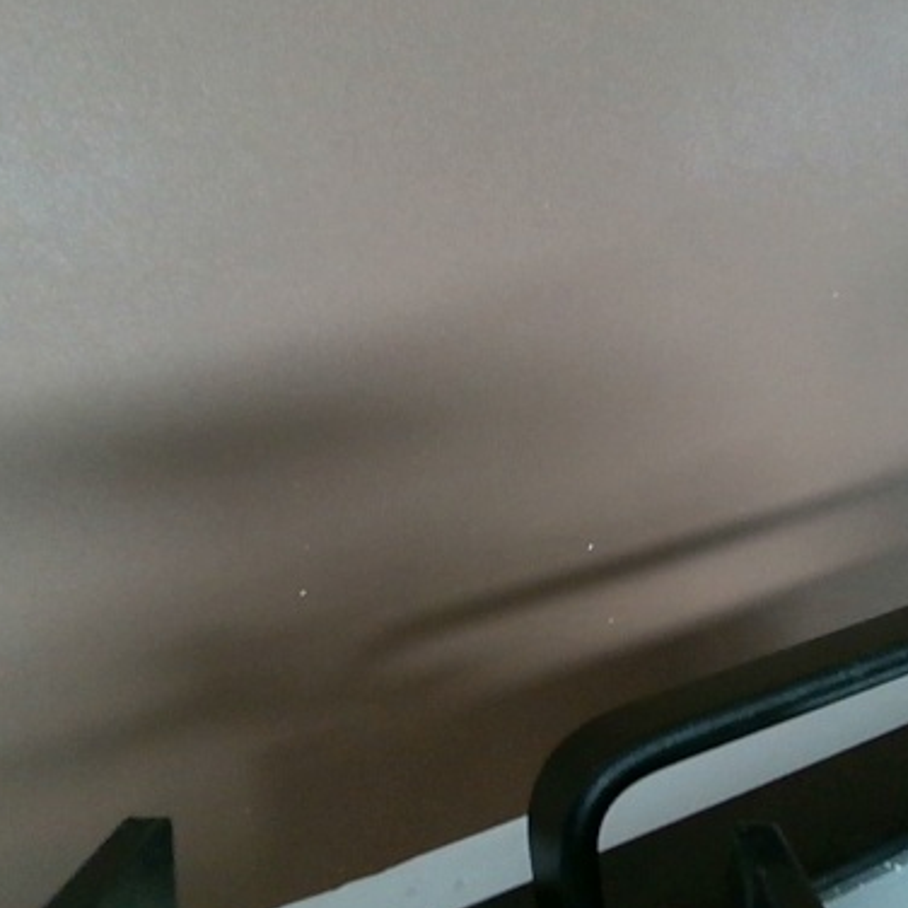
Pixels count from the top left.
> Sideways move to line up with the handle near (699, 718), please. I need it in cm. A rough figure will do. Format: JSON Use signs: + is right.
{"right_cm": 4}
